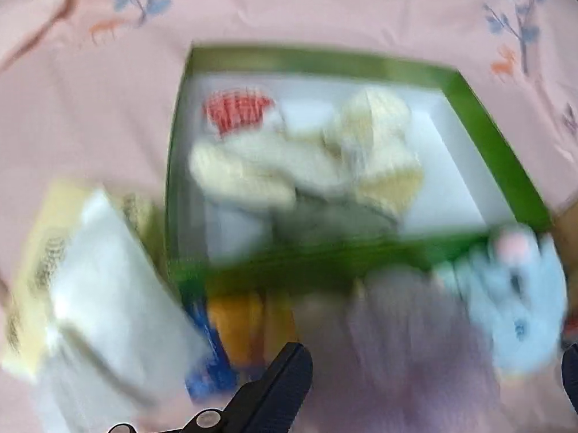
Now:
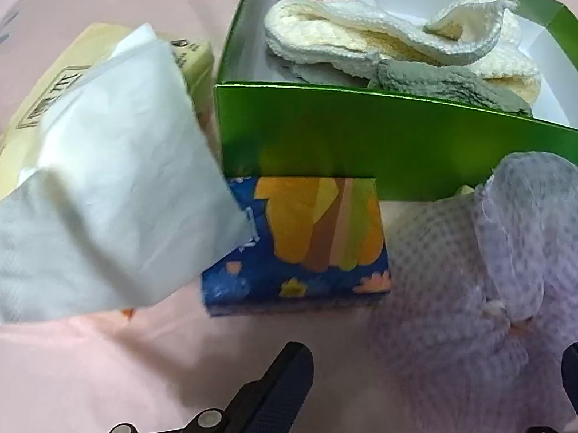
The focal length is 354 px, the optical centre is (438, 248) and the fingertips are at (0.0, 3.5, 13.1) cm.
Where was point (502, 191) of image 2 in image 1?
[368, 318]
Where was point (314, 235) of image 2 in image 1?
[252, 348]
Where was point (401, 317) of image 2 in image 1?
[317, 392]
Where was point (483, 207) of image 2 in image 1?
[351, 328]
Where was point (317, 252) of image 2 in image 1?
[255, 359]
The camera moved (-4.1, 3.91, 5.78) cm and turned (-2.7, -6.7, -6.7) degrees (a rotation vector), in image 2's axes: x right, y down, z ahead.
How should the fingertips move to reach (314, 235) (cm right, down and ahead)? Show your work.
Match in image 1: (252, 348)
Lens distortion: too large to triangulate
Depth by eye ≈ 12.5 cm
Right of the camera ≈ -4.6 cm
Down from the camera ≈ -0.5 cm
Offset = (right, down, depth) - fingertips = (-4.6, -0.5, 12.5) - (0.0, 3.5, 13.1) = (-4.6, -4.0, -0.6) cm
Is that point where the fingertips would close? no
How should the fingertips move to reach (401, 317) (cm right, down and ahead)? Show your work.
Match in image 1: (317, 392)
Lens distortion: too large to triangulate
Depth by eye ≈ 13.2 cm
Right of the camera = (x - centre x) * depth / focal length = (401 - 438) * 13.2 / 354 = -1.4 cm
Down from the camera = (y - centre y) * depth / focal length = (317 - 248) * 13.2 / 354 = 2.6 cm
Offset = (right, down, depth) - fingertips = (-1.4, 2.6, 13.2) - (0.0, 3.5, 13.1) = (-1.4, -0.9, 0.1) cm
Is that point where the fingertips would close? yes
